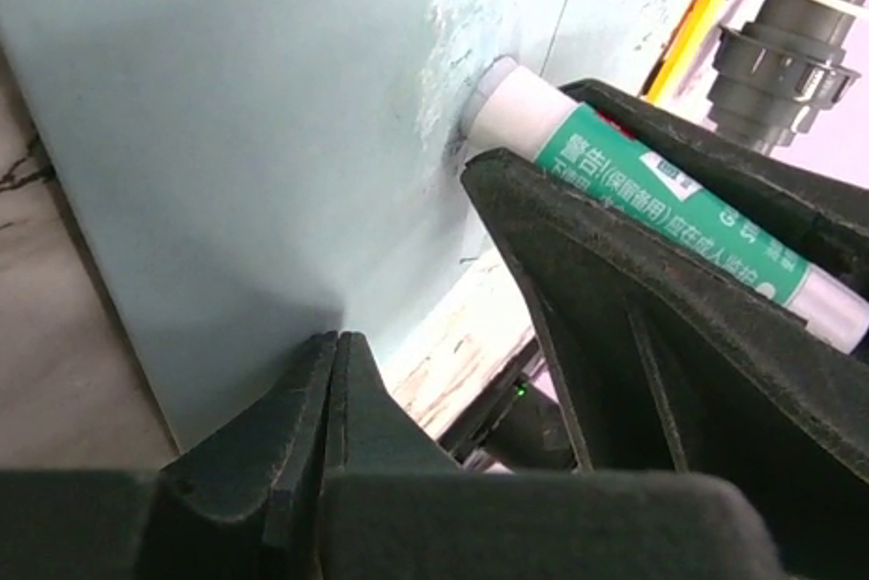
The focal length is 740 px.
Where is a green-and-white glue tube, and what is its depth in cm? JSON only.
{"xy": [518, 113], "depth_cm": 13.2}
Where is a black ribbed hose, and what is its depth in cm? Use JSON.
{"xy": [780, 68], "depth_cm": 35.2}
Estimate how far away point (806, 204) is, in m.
0.12
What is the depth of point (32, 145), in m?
0.06
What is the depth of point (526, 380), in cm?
54.8
